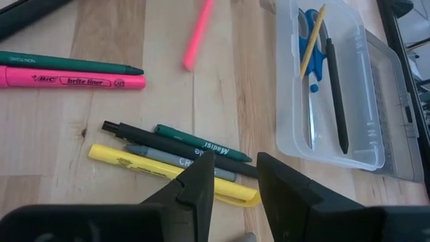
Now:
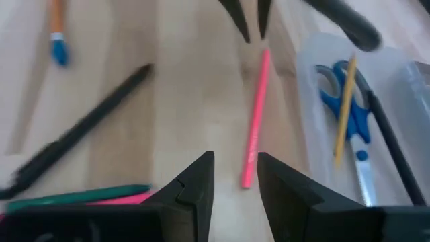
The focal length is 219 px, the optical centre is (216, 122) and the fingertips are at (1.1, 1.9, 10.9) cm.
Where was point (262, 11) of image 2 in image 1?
out of view
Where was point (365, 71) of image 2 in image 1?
[327, 24]
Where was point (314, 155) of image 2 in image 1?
[284, 77]
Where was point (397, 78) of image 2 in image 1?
[348, 36]
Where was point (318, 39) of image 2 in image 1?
out of view
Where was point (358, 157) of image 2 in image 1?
[311, 89]
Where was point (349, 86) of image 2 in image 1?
[316, 30]
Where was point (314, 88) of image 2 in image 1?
[294, 21]
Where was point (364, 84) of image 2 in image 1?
[325, 34]
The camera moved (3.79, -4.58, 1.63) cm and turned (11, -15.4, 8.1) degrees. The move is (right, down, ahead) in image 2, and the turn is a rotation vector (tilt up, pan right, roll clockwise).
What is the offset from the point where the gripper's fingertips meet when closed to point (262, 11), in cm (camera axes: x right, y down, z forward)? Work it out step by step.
Same point in image 1: out of view, so can't triangulate
Depth by eye: about 19.8 cm
Right of the camera = (x - centre x) * depth / focal length = (262 - 216) * 19.8 / 219 = 4.2 cm
Down from the camera = (y - centre y) * depth / focal length = (11 - 122) * 19.8 / 219 = -10.0 cm
From the fingertips = (right, down, depth) - fingertips = (4.2, -10.0, 19.8) - (1.1, 1.9, 10.9) = (3.1, -11.9, 8.9) cm
Would closing now pinch that exact spot? no
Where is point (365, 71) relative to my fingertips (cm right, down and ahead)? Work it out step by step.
Same point in image 1: (327, 24)
Lens distortion: small
Without the rotation = (327, 24) rotated by (-11, 15.4, -8.1) degrees = (386, 38)
Parallax in y = 38 - 71 = -33 px
Pixels from centre = 38 - 122 = -84 px
Depth = (focal length * move down - pixels from centre * move ahead) / parallax = (219 * (-4.58) - (-84) * 1.63) / (-33) = (-1003.02 - (-136.92)) / (-33) = -866.1 / (-33) = 26.2 cm
Right of the camera: about 18.0 cm
Down from the camera: about -6.2 cm
From the fingertips = (right, down, depth) - fingertips = (18.0, -6.2, 26.2) - (1.1, 1.9, 10.9) = (16.9, -8.1, 15.3) cm
Would closing now pinch that exact spot? no
